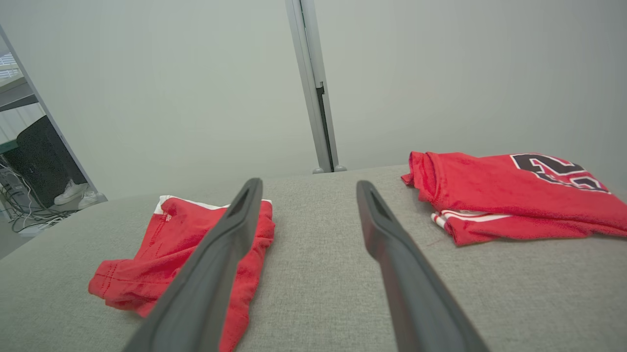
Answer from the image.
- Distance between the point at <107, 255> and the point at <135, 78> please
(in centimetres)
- About 62.2 centimetres.
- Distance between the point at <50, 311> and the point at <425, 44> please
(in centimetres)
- About 82.0 centimetres.
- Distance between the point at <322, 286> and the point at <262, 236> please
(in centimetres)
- About 8.4 centimetres.
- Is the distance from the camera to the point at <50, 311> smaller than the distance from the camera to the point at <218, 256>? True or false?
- False.
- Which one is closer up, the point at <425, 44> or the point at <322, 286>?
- The point at <322, 286>.
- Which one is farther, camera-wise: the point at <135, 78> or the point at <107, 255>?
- The point at <135, 78>.
